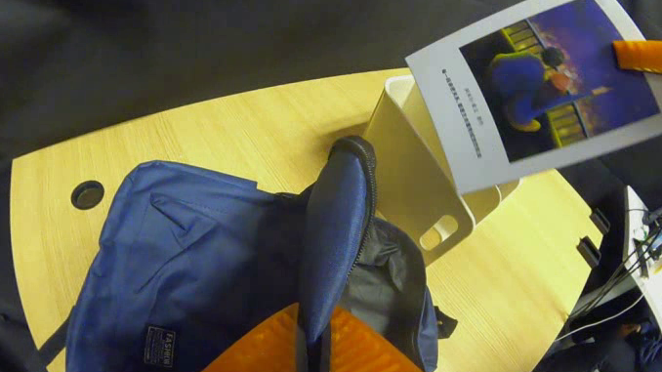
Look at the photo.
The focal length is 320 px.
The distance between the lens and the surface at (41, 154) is 36.9 centimetres.
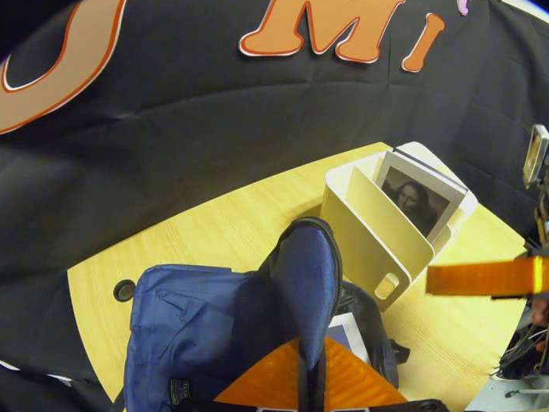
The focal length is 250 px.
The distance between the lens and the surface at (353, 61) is 46.8 centimetres.
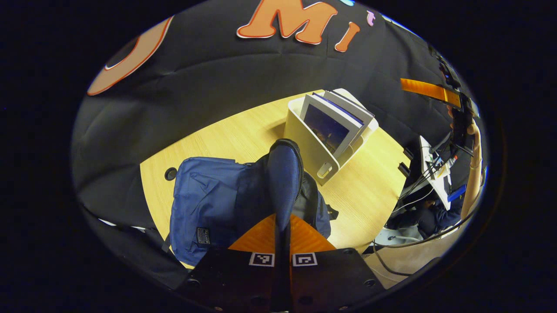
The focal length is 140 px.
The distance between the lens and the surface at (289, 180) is 13.6 centimetres.
